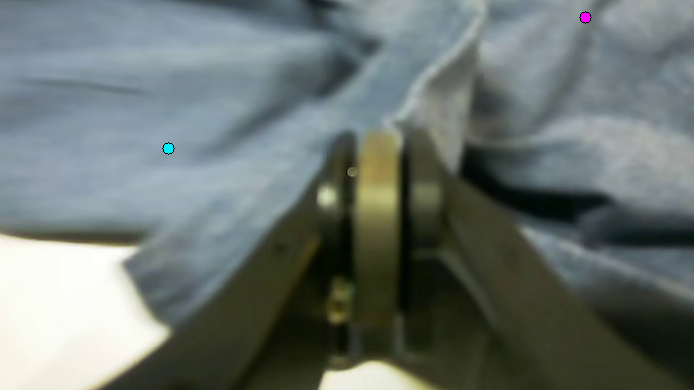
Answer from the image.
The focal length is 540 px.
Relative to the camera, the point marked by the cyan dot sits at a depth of 8.5 inches.
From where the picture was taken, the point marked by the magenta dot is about 7.7 inches away.
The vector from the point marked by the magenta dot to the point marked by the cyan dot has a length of 6.5 inches.
